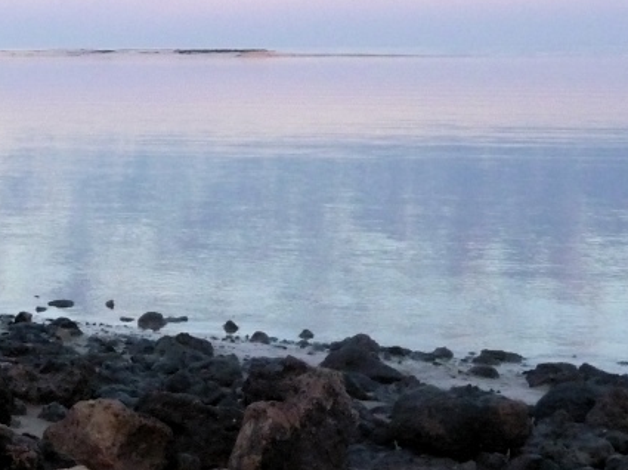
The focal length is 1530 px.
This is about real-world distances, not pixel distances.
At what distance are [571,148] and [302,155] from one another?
5.61m

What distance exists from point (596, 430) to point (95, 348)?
4.57 m

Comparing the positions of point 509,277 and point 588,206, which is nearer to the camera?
point 509,277

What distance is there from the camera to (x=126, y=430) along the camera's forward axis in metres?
7.65

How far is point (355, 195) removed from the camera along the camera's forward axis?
22380 mm

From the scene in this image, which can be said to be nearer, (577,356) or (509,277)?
(577,356)

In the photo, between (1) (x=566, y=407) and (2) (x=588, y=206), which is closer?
(1) (x=566, y=407)

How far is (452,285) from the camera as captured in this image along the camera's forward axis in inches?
611

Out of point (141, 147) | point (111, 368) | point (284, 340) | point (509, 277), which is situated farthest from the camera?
point (141, 147)

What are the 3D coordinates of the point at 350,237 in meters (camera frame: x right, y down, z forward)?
(0.45, 0.03, 18.63)

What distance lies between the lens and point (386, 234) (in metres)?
18.9

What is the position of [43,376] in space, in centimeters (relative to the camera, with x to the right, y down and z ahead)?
(-171, 89, 968)

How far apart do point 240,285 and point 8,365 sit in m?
5.66

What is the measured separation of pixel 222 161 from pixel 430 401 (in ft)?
61.9

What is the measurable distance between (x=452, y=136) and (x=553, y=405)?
24537 millimetres

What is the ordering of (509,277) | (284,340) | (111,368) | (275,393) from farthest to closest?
(509,277)
(284,340)
(111,368)
(275,393)

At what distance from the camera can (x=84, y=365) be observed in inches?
391

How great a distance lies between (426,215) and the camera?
20.3m

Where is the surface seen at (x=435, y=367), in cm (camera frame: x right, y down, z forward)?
(93, 102, 1184)

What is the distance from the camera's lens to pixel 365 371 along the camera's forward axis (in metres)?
10.9

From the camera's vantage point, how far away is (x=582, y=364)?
1168cm

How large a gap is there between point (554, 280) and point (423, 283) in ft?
4.50

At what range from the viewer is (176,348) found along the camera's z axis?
11.5 m
